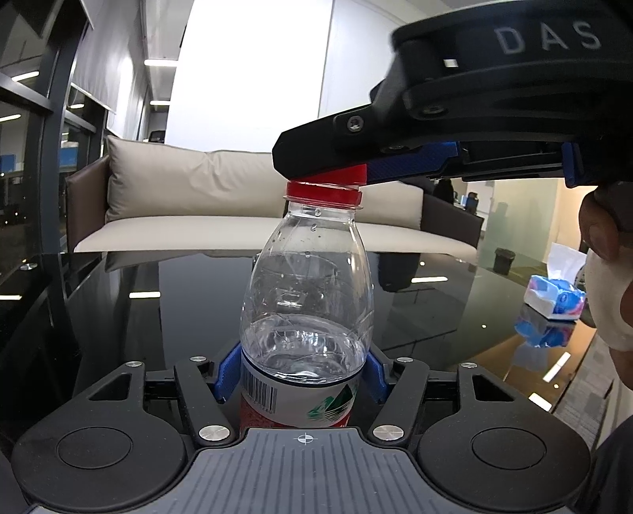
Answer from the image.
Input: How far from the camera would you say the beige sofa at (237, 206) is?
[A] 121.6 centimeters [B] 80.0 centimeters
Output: [A]
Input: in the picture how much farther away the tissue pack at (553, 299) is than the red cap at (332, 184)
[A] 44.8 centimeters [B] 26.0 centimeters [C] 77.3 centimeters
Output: [B]
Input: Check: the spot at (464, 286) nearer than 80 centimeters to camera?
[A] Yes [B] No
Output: [A]
